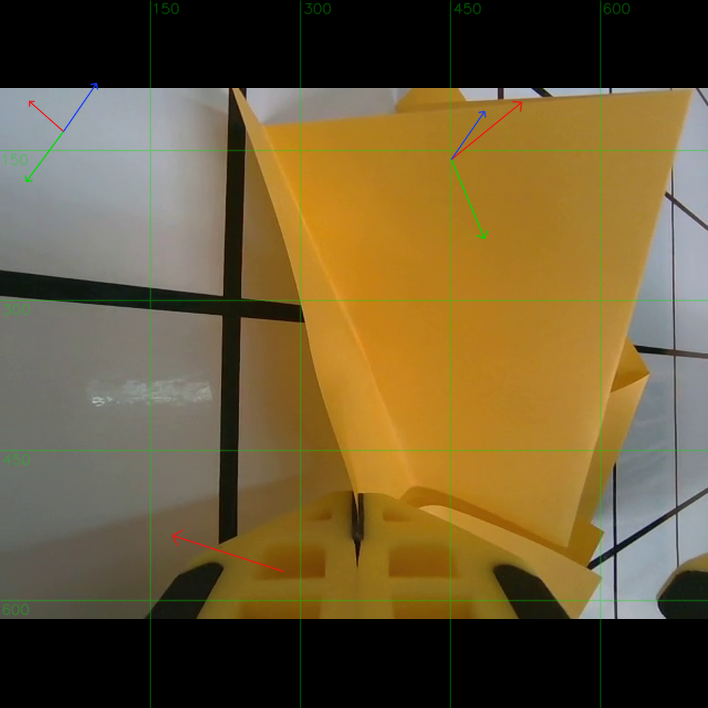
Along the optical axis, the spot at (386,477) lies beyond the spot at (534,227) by 2.3 centimetres.
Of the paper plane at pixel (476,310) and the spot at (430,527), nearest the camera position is the spot at (430,527).
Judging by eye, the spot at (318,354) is 10.0 centimetres from the camera.
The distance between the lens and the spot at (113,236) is 7.7 centimetres.
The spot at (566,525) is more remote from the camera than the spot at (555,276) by 3.2 centimetres.
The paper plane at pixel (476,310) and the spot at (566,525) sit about 7.5 centimetres from each other.
